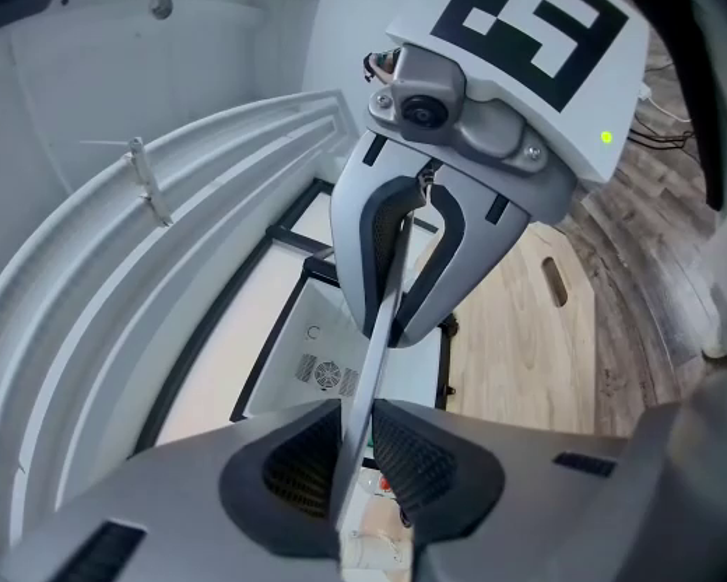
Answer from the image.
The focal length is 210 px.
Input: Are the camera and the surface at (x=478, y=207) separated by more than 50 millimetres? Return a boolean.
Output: True
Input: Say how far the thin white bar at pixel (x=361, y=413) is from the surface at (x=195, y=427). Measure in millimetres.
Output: 1267 millimetres
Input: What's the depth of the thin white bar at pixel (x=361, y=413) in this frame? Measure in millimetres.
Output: 82 millimetres
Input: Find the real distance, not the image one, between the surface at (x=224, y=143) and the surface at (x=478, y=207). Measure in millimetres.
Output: 1510 millimetres
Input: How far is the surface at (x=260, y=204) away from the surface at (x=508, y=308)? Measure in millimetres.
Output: 1451 millimetres
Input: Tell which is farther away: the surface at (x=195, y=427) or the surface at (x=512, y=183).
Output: The surface at (x=195, y=427)
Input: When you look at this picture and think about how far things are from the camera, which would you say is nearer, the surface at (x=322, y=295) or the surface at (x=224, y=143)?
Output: The surface at (x=322, y=295)
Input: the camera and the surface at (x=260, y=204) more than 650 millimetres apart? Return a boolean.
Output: True
